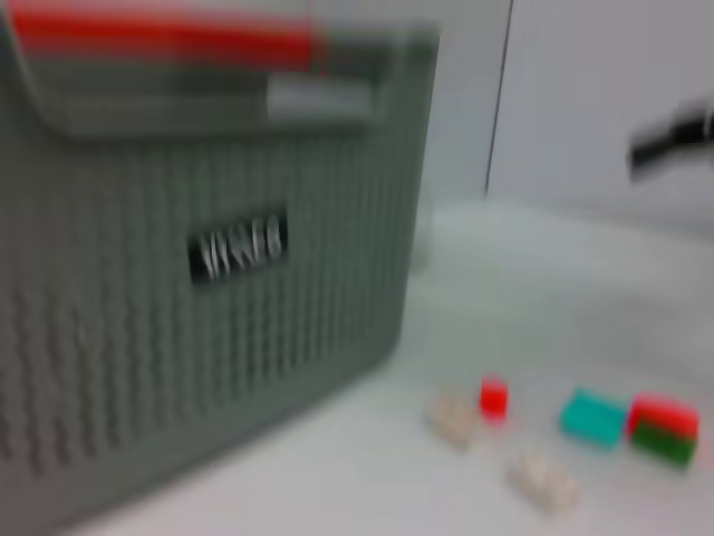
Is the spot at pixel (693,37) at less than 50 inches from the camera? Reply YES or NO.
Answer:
YES
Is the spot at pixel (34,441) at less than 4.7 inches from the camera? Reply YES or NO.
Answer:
NO
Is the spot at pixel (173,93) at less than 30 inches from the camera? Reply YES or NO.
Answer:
YES
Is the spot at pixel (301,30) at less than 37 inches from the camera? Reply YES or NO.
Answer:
YES
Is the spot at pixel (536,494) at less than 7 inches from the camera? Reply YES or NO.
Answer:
NO
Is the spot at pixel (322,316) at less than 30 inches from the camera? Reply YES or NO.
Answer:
YES
